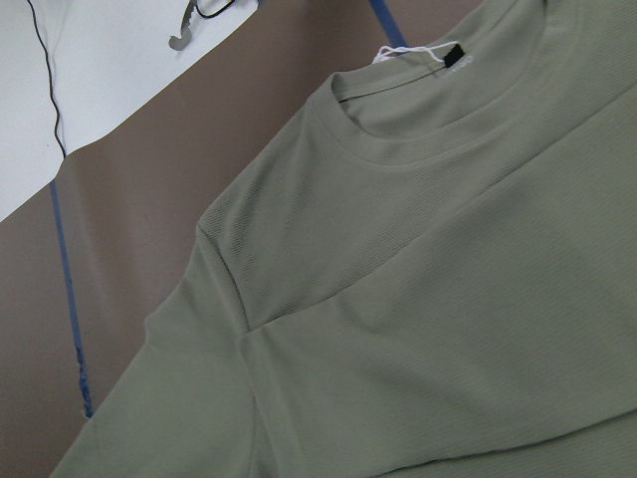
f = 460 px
camera proximity the spot at pixel x=423, y=372 vs the spot at pixel x=84, y=281: The spot at pixel x=423, y=372
which nearer the spot at pixel x=557, y=392 vs the spot at pixel x=413, y=20: The spot at pixel x=557, y=392
the spot at pixel x=387, y=366 z distance from camera: 0.31 m
Euclidean distance the spot at pixel x=618, y=185 to the spot at pixel x=423, y=372: 0.16 m
measured depth of the spot at pixel x=270, y=434: 0.34 m
the spot at pixel x=618, y=185 distance to camera: 0.27 m
